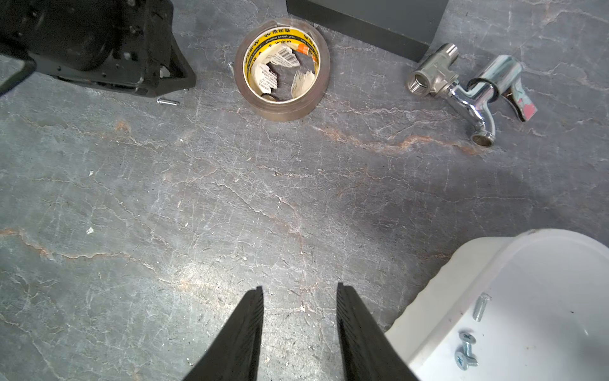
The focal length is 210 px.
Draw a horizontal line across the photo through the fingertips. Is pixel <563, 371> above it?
no

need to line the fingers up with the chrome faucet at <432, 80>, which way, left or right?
right

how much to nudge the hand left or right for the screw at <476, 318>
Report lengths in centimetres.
right: 15.6cm

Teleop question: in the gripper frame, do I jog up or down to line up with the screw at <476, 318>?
down

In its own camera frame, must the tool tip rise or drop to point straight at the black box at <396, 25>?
up

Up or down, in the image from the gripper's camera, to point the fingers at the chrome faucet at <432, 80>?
up

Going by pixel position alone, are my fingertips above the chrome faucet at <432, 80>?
no

